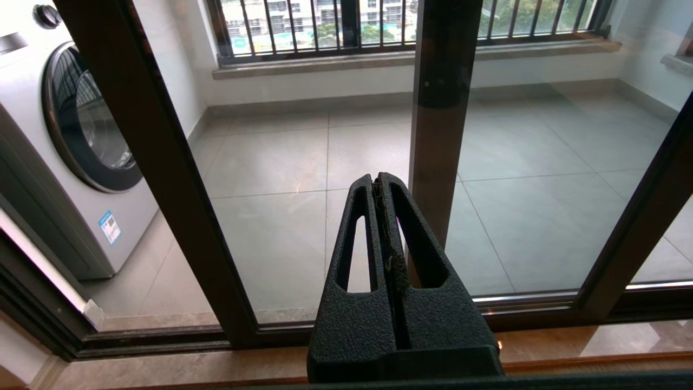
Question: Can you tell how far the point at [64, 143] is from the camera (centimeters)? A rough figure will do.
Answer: Around 95 centimeters.

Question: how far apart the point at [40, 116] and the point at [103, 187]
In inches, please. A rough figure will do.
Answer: The distance is about 11 inches.

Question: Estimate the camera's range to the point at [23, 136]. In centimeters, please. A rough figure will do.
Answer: Maybe 86 centimeters.

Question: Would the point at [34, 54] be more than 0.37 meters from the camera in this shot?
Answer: Yes.

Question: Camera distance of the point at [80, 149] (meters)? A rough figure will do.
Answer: Close to 1.01 meters.

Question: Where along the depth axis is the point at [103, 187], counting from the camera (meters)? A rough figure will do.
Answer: 1.09 meters.

